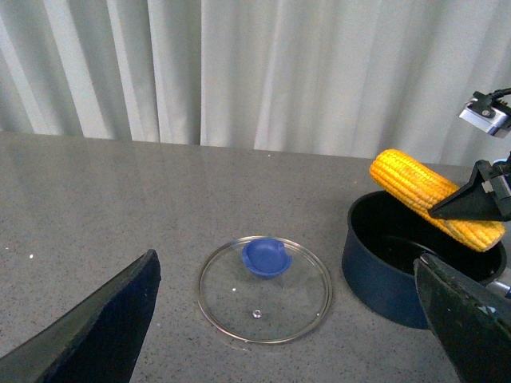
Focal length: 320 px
If this photo were flipped top-to-bottom, would the lid near [274, 306] be to the left or right of the pot handle near [501, 286]?
left
If the pot handle near [501, 286] is the target, which direction of camera turn would correct the aim, left or right?
right
